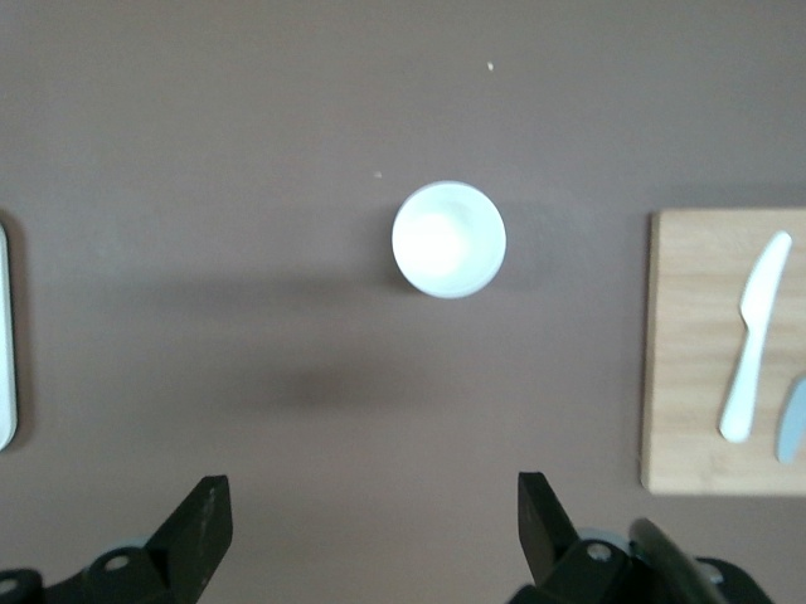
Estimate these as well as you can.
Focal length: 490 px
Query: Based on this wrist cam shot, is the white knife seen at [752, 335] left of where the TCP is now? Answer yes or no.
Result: No
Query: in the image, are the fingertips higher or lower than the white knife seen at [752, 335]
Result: Lower
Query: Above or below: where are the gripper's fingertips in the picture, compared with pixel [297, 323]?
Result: Below
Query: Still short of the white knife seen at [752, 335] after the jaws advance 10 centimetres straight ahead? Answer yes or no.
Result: Yes
